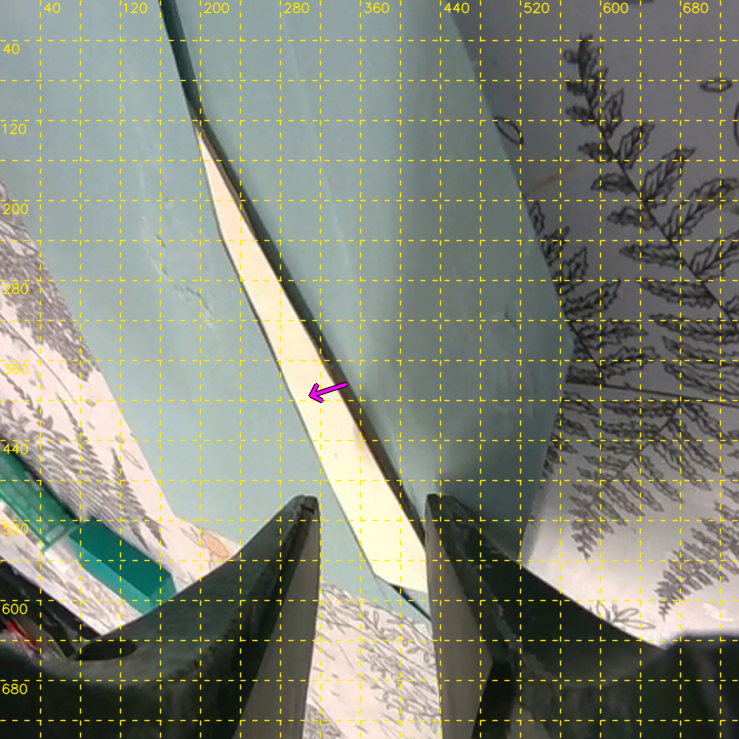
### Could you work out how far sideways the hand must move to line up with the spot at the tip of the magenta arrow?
Roughly 14 millimeters to the left for the spot at the tip of the magenta arrow.

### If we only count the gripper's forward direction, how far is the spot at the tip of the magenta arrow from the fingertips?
It's 30 millimeters.

